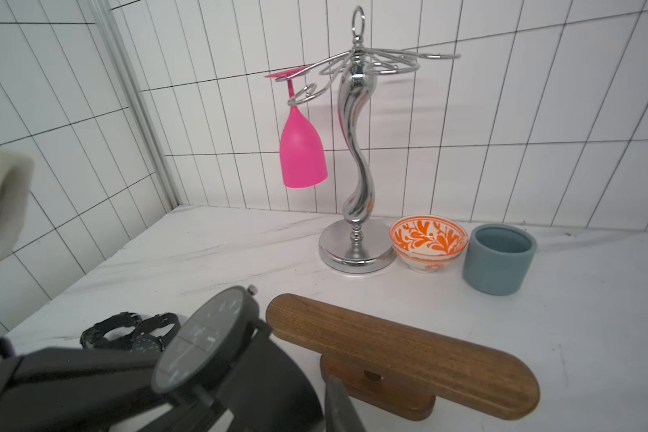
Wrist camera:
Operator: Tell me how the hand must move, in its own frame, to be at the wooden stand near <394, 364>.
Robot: Right 0.095 m, down 0.125 m and forward 0.122 m.
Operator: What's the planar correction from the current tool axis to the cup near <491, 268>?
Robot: Right 0.273 m and down 0.110 m.
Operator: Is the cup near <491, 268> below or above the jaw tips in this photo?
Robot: Above.
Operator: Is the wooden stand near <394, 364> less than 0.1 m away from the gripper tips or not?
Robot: no
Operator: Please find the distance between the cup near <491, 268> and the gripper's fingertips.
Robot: 0.393 m.
